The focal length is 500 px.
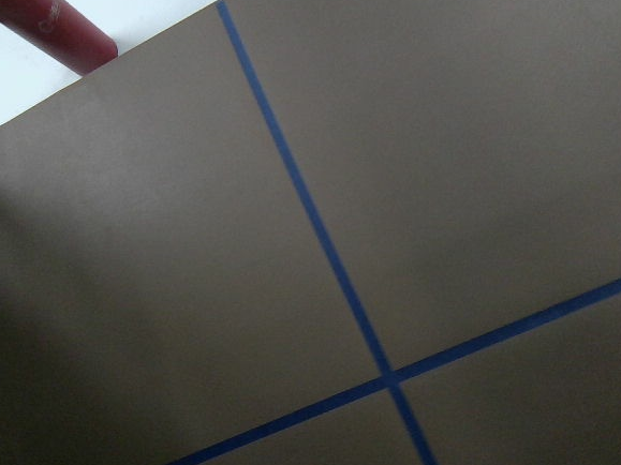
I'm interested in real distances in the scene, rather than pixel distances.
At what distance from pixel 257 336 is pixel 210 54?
0.28 metres

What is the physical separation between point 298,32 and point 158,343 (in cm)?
31.7

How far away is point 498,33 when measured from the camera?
0.42 metres

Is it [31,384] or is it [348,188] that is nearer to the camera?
[348,188]

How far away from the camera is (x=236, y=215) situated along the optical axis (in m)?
0.46

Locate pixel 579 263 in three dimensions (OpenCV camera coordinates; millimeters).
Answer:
(205, 23, 380)

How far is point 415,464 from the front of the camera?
1.263 feet

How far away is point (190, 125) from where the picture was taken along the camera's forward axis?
0.48 m

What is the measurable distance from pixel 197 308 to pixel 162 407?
93 mm

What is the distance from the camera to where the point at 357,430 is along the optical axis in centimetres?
39.9

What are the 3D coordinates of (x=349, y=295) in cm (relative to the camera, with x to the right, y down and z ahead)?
(3.2, 5.3, 41.9)

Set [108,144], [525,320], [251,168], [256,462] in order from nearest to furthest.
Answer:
1. [525,320]
2. [256,462]
3. [251,168]
4. [108,144]

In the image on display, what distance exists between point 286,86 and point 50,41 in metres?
0.31

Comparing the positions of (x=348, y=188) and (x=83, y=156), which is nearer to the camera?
(x=348, y=188)

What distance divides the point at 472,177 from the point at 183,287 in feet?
0.89

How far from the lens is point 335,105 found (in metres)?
0.45

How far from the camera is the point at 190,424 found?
1.422 ft

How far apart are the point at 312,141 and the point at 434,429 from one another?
26.0 centimetres

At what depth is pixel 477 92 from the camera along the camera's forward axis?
0.42m

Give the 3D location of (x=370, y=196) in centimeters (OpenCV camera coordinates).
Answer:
(5.1, -3.1, 42.8)

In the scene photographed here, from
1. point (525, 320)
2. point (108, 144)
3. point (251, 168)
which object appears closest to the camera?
point (525, 320)

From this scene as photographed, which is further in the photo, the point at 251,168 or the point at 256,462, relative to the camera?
the point at 251,168

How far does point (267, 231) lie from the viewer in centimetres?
44.5
